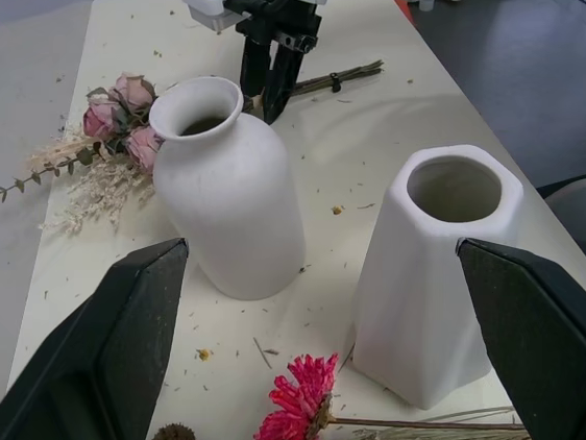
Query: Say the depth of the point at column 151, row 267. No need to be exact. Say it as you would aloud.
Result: eight centimetres
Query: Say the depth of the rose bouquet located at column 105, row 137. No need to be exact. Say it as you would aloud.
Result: thirty-three centimetres
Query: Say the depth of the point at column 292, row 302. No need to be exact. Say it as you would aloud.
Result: twenty-eight centimetres
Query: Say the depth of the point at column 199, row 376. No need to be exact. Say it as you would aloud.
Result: twenty-six centimetres
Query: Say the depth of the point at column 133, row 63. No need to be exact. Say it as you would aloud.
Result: forty-eight centimetres
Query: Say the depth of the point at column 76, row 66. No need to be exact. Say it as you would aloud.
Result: fifty centimetres
